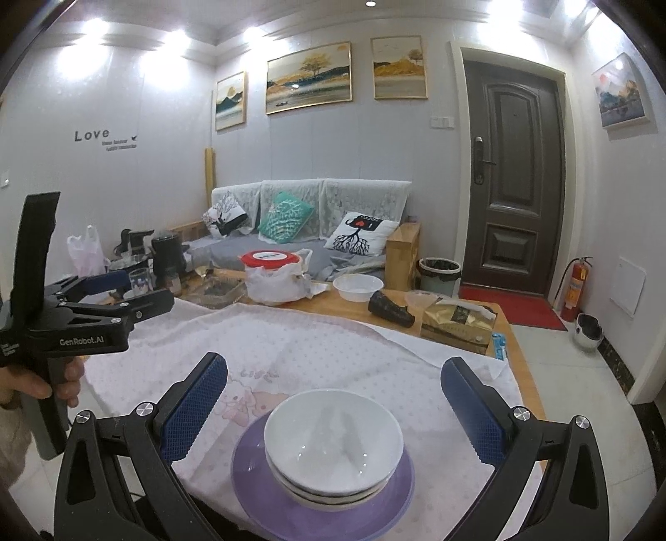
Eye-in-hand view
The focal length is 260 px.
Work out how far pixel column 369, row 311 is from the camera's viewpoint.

0.65 m

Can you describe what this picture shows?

A living room with a sofa, framed pictures and a cloth-covered table holding stacked white bowls on a purple plate, with gripper jaws in the foreground and another gripper held by a hand on the left.

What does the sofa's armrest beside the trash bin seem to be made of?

Light brown wood

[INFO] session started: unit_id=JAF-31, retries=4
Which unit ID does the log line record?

The log line records the unit ID JAF-31.

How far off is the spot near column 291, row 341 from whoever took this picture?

0.52 m

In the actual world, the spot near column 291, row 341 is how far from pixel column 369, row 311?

0.22 m

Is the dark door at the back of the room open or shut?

The dark door is shut.

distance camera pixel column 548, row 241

1.54 m

